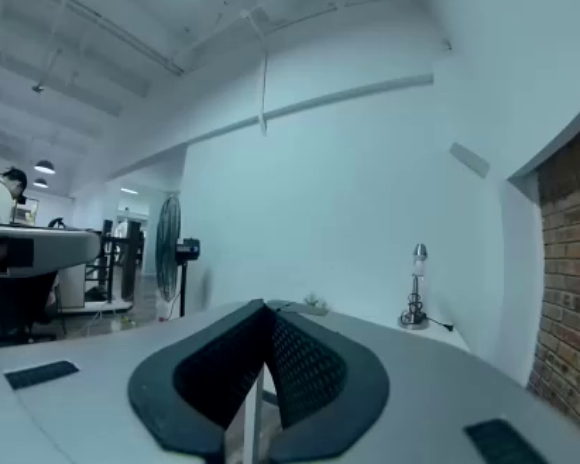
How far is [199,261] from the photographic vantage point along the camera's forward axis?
5.617ft

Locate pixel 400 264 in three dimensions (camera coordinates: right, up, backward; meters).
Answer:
(0.565, -0.177, -1.068)

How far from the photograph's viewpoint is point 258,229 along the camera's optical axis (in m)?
1.472

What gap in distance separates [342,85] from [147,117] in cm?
290.7

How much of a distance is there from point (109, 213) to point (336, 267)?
4.614 meters

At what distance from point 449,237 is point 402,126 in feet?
2.180

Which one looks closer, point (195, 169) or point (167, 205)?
point (167, 205)

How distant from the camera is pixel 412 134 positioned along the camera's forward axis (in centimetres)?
106.2

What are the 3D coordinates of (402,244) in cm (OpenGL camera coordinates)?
(58.3, -7.7, -106.8)

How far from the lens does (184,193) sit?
1910mm

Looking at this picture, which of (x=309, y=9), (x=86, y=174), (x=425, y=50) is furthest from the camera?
(x=86, y=174)

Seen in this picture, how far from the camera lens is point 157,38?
1625mm

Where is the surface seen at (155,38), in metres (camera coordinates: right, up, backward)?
(-1.576, 2.268, -1.617)

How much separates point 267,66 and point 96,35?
2.534 metres

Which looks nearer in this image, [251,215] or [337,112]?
[337,112]

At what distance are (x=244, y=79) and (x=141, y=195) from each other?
11.890 ft

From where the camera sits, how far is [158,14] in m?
1.345

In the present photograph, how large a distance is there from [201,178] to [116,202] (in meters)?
3.144

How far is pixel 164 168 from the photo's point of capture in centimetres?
264.4

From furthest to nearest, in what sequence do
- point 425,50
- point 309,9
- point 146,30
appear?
point 146,30
point 309,9
point 425,50

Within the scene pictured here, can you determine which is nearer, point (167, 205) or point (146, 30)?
point (167, 205)

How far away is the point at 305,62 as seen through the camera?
133.7 cm

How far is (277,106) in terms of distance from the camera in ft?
4.672
